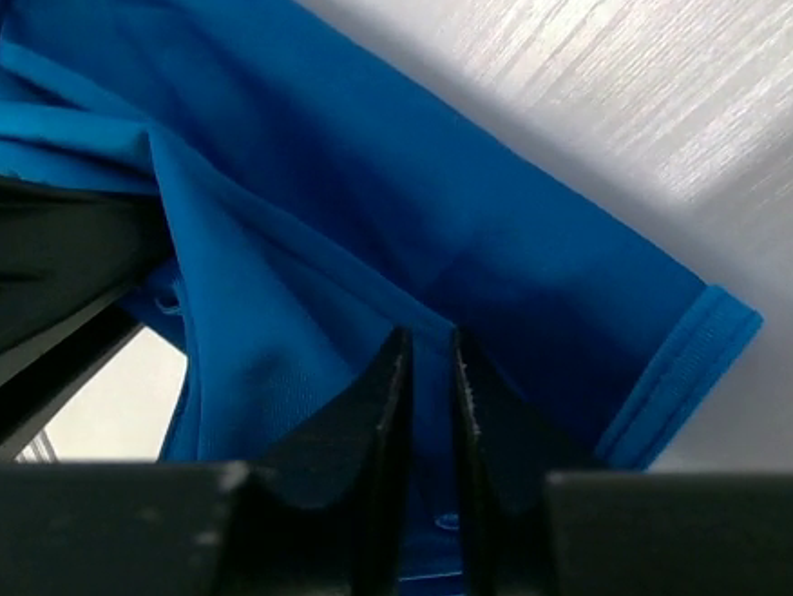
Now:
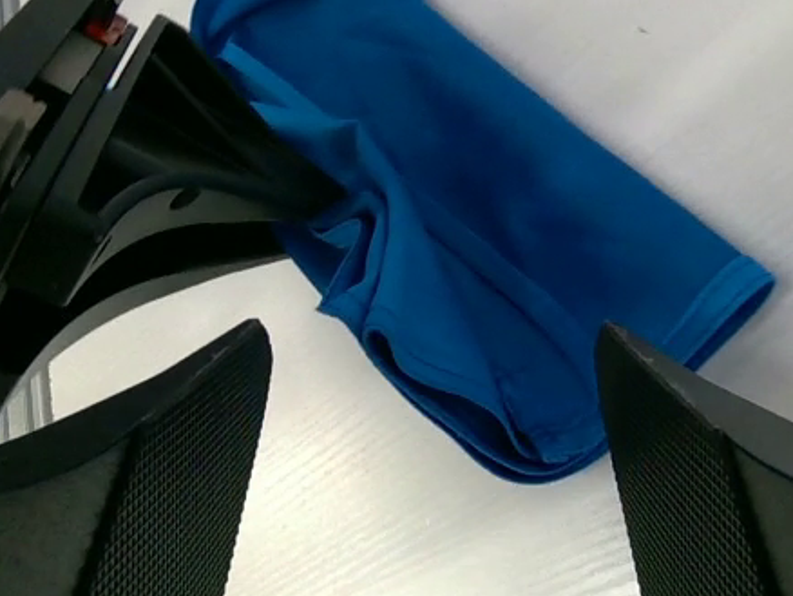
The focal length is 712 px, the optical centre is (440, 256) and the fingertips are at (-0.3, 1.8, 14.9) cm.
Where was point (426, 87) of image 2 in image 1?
[228, 64]
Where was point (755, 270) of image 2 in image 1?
[737, 309]
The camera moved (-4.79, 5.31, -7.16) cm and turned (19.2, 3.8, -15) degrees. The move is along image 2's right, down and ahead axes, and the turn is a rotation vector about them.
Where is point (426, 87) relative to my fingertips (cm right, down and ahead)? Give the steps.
In image 1: (228, 64)
Lens distortion: small
Without the rotation = (228, 64) rotated by (-19.2, -3.8, 15) degrees = (212, 250)
Parallax in x = 212 - 426 = -214 px
Pixels from centre = 212 - 440 = -228 px
Depth = (focal length * move right - pixels from centre * move ahead) / parallax = (712 * (-4.79) - (-228) * (-7.16)) / (-214) = (-3410.48 - 1632.48) / (-214) = -5042.96 / (-214) = 23.6 cm
Right of the camera = (x - centre x) * depth / focal length = (426 - 440) * 23.6 / 712 = -0.5 cm
Down from the camera = (y - centre y) * depth / focal length = (87 - 256) * 23.6 / 712 = -5.6 cm
From the fingertips = (right, down, depth) - fingertips = (-0.5, -5.6, 23.6) - (-0.3, 1.8, 14.9) = (-0.2, -7.4, 8.7) cm
Between the fingers? no
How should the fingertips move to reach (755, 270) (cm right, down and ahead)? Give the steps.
In image 1: (737, 309)
Lens distortion: small
Without the rotation = (737, 309) rotated by (-19.2, -3.8, 15) degrees = (653, 636)
Parallax in y = 636 - 270 = 366 px
Pixels from centre = 636 - 256 = 380 px
Depth = (focal length * move down - pixels from centre * move ahead) / parallax = (712 * 5.31 - 380 * (-7.16)) / 366 = (3780.72 - (-2720.8)) / 366 = 6501.52 / 366 = 17.8 cm
Right of the camera = (x - centre x) * depth / focal length = (755 - 440) * 17.8 / 712 = 7.9 cm
Down from the camera = (y - centre y) * depth / focal length = (270 - 256) * 17.8 / 712 = 0.4 cm
From the fingertips = (right, down, depth) - fingertips = (7.9, 0.4, 17.8) - (-0.3, 1.8, 14.9) = (8.2, -1.4, 2.9) cm
Between the fingers? no
